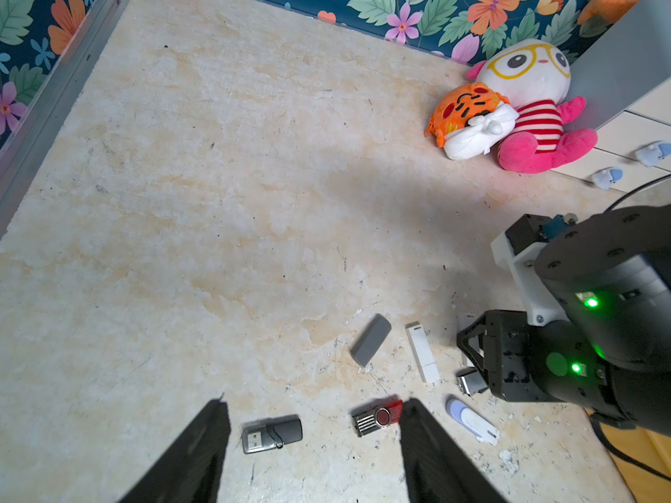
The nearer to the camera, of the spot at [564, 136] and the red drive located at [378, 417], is the red drive located at [378, 417].
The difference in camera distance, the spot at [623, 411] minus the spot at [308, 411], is -0.104 m.
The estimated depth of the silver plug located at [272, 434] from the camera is 0.254 m.
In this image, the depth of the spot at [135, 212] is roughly 0.294 m.
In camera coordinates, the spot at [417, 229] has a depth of 0.371 m.
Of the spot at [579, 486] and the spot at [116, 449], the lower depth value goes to the spot at [116, 449].
